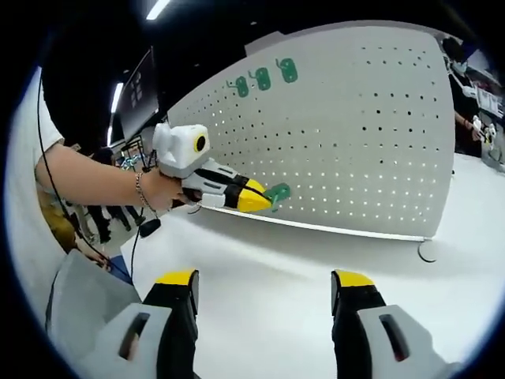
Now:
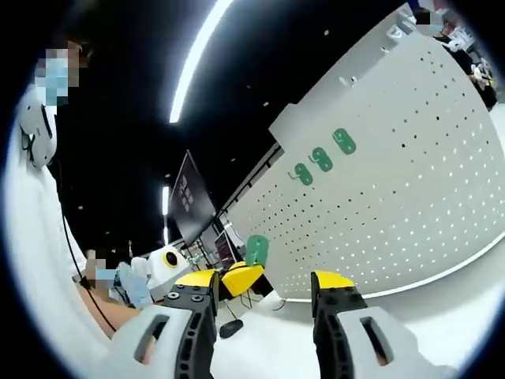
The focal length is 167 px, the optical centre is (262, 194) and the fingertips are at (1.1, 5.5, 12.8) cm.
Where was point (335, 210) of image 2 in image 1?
[264, 130]
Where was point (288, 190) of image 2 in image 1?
[224, 98]
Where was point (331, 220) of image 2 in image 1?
[254, 135]
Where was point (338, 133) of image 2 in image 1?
[286, 61]
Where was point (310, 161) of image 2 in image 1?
[249, 76]
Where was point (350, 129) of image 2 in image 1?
[299, 63]
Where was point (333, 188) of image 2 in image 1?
[267, 108]
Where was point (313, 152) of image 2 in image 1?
[257, 70]
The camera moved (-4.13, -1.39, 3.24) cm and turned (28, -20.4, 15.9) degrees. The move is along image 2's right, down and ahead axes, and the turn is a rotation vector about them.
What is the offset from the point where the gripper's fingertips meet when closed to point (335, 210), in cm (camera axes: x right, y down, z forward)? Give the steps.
Match in image 1: (264, 130)
Lens distortion: too large to triangulate
Estimated depth ≈ 28.4 cm
Right of the camera ≈ 13.4 cm
Down from the camera ≈ 3.0 cm
From the fingertips = (right, down, depth) - fingertips = (13.4, 3.0, 28.4) - (1.1, 5.5, 12.8) = (12.3, -2.5, 15.6) cm
Between the fingers? no
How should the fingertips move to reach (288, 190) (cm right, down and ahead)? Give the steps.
Match in image 1: (224, 98)
Lens distortion: too large to triangulate
Estimated depth ≈ 34.9 cm
Right of the camera ≈ 5.5 cm
Down from the camera ≈ -0.7 cm
From the fingertips = (right, down, depth) - fingertips = (5.5, -0.7, 34.9) - (1.1, 5.5, 12.8) = (4.4, -6.2, 22.1) cm
Between the fingers? no
